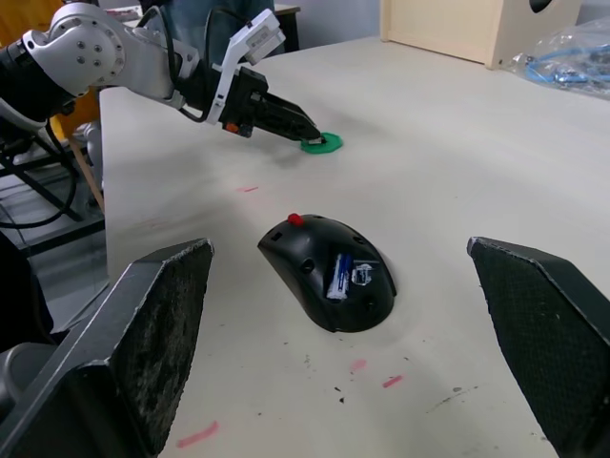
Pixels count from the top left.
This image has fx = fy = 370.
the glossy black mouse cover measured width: 59 mm.
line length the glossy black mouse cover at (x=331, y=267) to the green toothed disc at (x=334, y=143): 219 mm.
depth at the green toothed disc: 414 mm.
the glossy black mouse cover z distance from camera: 229 mm.
